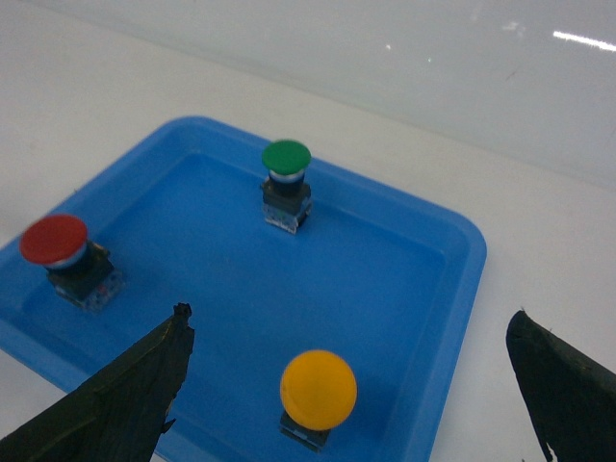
For a 0.091 m opening, is the yellow button seen at (x=318, y=390) narrow enough? yep
From this vantage point, how far off is the yellow button seen at (x=318, y=390)? Use a full sentence. The yellow button seen at (x=318, y=390) lies at roughly 0.188 m from the camera.
